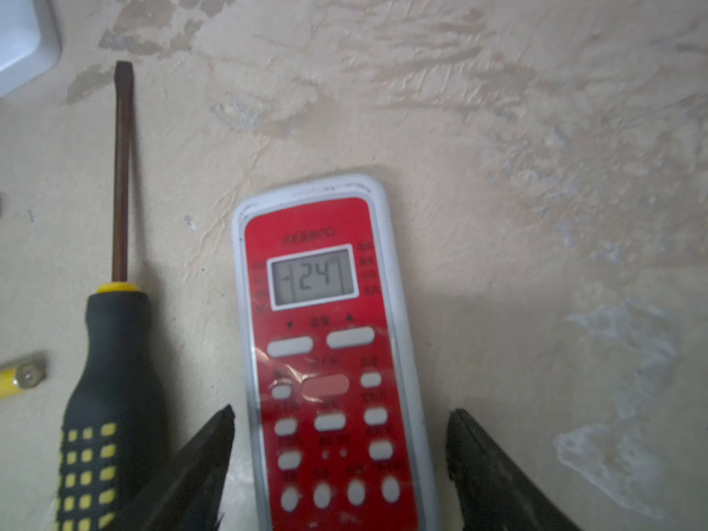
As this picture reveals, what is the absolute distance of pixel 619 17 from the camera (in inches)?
4.43

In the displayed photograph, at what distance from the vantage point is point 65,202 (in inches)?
4.96

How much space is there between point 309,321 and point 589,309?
0.300ft

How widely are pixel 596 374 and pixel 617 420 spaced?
1.4 cm

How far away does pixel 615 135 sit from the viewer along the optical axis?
10.8 cm

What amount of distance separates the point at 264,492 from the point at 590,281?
0.120 metres

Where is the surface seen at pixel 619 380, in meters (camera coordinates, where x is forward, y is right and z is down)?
(0.098, 0.083, 0.034)

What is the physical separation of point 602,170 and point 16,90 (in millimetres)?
255

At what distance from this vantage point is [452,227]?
0.109 metres

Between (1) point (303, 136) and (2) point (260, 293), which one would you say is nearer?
(2) point (260, 293)

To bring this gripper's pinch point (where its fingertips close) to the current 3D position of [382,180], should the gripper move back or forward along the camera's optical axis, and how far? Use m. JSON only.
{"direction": "forward", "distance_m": 0.019}

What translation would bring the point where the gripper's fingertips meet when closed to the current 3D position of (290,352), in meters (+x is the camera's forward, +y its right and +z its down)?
(-0.003, -0.014, -0.024)

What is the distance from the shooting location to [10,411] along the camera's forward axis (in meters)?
0.117

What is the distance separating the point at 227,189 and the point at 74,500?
0.104 meters

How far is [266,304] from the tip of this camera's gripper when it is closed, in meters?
0.044

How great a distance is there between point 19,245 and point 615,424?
237mm

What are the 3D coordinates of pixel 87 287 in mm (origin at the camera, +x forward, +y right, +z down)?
(120, -112, 9)

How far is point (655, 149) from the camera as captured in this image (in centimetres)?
10.6

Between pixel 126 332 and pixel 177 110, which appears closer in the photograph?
pixel 126 332

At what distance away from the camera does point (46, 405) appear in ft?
0.380

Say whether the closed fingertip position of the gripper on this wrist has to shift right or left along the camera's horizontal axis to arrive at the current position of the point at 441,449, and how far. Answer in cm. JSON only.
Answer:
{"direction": "right", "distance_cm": 3.4}

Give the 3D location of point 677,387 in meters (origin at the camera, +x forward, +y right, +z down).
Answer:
(0.097, 0.099, 0.035)

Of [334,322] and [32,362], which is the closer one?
[334,322]

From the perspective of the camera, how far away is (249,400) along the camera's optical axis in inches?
3.65

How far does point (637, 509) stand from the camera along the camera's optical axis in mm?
94
